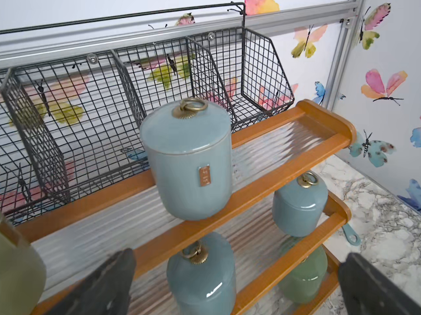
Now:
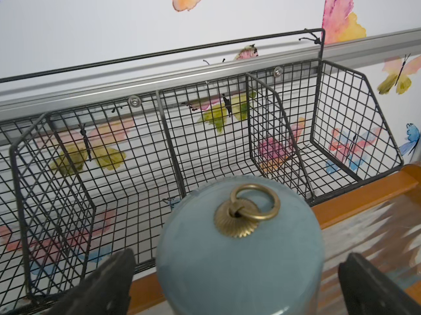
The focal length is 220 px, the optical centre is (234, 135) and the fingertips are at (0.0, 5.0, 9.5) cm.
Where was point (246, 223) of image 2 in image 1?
[190, 113]
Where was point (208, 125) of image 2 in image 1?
[157, 81]
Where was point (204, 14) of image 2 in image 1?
out of view
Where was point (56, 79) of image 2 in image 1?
[16, 37]
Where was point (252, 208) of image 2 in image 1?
[193, 105]
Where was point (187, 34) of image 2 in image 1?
[133, 1]
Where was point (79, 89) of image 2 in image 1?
[39, 47]
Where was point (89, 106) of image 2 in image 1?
[52, 62]
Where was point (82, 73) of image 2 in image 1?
[40, 33]
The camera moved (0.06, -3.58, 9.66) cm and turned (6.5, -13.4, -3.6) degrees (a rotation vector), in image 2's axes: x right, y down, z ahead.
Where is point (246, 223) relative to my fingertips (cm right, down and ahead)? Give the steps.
In image 1: (190, 113)
Lens distortion: small, but non-square pixels can throw off triangulation
Estimated depth ≈ 10.4 cm
Right of the camera ≈ 0.6 cm
Down from the camera ≈ 3.9 cm
Offset = (right, down, depth) - fingertips = (0.6, 3.9, 10.4) - (0.0, 5.0, 9.5) = (0.6, -1.1, 0.9) cm
Would the fingertips close on that exact spot? maybe
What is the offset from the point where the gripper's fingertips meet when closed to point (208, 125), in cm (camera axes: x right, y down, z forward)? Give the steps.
In image 1: (157, 81)
Lens distortion: small, but non-square pixels can throw off triangulation
Estimated depth ≈ 33.4 cm
Right of the camera = (x - centre x) · depth / focal length = (208 - 234) · 33.4 / 220 = -3.9 cm
Down from the camera = (y - centre y) · depth / focal length = (125 - 135) · 33.4 / 220 = -1.5 cm
Offset = (right, down, depth) - fingertips = (-3.9, -1.5, 33.4) - (0.0, 5.0, 9.5) = (-3.9, -6.5, 23.9) cm
Would the fingertips close on that exact spot? no
